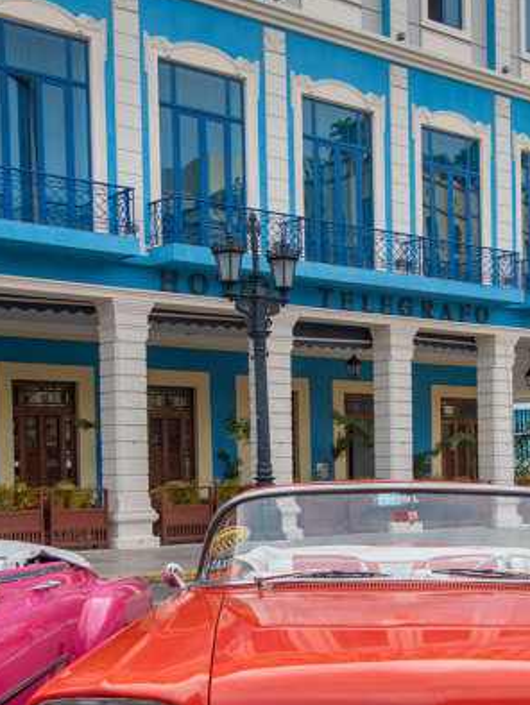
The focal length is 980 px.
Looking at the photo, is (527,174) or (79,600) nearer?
(79,600)

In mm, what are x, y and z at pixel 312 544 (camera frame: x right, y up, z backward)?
(185, -745, -3749)

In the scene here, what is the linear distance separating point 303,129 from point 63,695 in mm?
17690

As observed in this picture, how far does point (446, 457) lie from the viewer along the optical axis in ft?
84.9

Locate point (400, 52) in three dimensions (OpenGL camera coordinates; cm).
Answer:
(282, 617, -2041)

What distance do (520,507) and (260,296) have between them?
10302mm

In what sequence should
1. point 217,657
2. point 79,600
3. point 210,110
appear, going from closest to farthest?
point 217,657 < point 79,600 < point 210,110

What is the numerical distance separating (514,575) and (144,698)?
1.55 meters

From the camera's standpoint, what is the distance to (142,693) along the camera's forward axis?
239 cm

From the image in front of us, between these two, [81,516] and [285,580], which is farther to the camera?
[81,516]

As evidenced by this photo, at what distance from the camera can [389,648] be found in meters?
2.57

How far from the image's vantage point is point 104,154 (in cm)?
1691

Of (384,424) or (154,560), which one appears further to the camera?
(384,424)

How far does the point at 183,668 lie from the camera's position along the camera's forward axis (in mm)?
2535

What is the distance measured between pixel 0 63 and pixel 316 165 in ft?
20.5

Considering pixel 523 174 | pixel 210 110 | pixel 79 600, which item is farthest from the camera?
pixel 523 174

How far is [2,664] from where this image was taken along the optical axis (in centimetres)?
348

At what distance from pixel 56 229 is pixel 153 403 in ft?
21.4

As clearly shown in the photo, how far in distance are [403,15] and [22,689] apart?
63.1 feet

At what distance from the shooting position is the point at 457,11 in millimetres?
21766

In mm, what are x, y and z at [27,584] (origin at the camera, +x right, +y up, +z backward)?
(-1045, -1033, -4404)

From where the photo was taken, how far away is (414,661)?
2.45m

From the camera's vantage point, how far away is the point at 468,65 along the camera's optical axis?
70.0 ft
